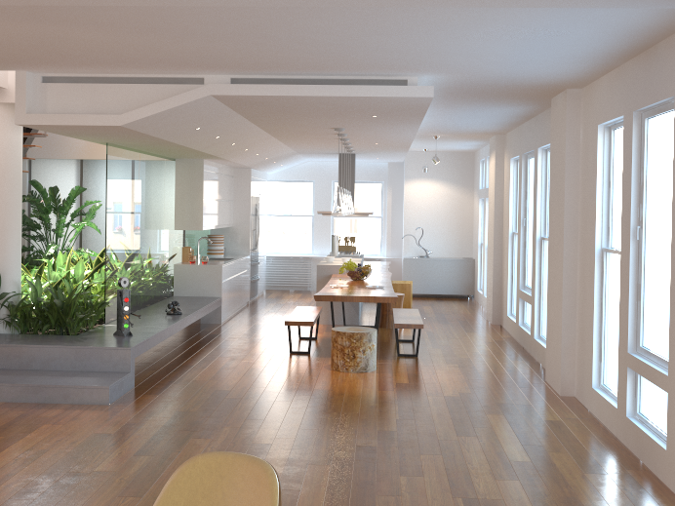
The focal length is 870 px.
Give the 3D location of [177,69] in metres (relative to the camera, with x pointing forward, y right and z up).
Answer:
(6.83, -1.28, 1.46)

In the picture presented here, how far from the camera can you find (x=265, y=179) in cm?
1615

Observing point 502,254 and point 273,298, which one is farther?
point 273,298

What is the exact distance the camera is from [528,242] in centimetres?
1064

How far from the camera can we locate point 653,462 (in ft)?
18.0

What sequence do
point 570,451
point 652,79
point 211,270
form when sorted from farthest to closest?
1. point 211,270
2. point 570,451
3. point 652,79

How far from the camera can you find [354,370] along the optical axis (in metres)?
8.58

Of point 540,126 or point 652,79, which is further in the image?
point 540,126

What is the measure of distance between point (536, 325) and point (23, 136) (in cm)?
679

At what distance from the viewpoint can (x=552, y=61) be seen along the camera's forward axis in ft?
20.3

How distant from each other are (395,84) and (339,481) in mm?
3336

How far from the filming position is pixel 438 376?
8468mm

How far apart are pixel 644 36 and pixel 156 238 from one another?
7220 millimetres

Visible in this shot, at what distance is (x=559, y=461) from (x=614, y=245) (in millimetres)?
1998

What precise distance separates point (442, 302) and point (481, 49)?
973cm

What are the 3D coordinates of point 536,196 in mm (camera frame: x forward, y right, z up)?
(9640, 2225, 632)

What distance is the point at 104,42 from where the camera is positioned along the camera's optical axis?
572 centimetres

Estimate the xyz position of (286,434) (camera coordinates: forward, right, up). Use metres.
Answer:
(6.24, -0.37, -1.30)

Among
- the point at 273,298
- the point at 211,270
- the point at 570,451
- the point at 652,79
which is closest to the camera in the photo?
the point at 652,79

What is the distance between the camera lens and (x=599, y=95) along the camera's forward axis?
22.7 feet

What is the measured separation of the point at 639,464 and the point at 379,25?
10.7 ft

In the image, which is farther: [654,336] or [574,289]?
[574,289]

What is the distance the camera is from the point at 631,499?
4970mm
